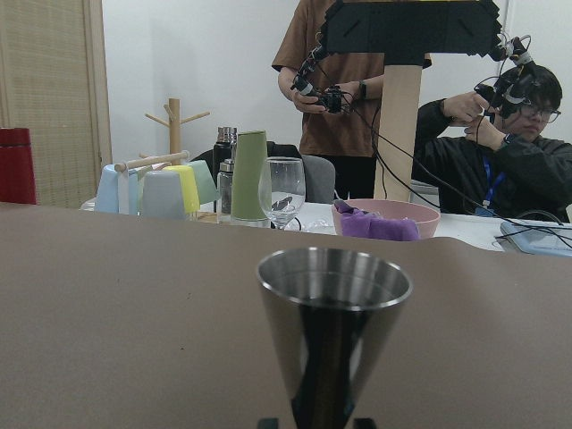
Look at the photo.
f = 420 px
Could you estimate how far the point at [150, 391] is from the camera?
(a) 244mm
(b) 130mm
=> (a)
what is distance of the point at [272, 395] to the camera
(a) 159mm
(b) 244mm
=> (b)
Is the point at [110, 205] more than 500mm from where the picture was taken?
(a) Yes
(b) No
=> (a)
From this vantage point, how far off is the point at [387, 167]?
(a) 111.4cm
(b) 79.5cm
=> (a)
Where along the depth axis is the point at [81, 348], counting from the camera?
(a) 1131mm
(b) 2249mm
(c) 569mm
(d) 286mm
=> (d)
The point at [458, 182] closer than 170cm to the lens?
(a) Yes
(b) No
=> (a)
